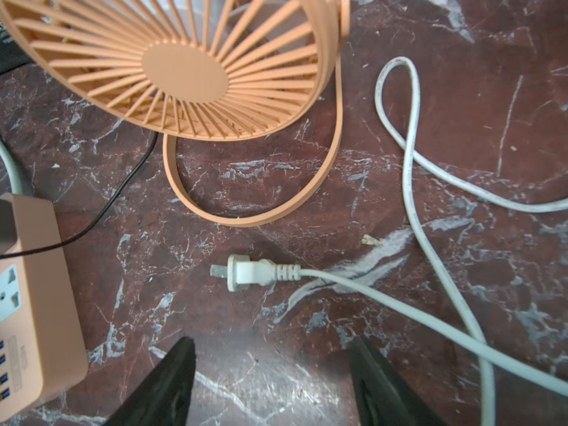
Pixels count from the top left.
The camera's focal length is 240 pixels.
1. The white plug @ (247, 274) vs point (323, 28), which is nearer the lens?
Point (323, 28) is nearer the lens.
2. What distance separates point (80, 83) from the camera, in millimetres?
112mm.
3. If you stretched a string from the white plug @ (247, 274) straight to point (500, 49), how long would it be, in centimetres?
They're about 20.3cm apart.
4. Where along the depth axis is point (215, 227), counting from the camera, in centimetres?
That's 17.8cm.
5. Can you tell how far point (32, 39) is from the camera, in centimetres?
Roughly 8.9cm.
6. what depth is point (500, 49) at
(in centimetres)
Point (500, 49) sits about 15.3cm away.
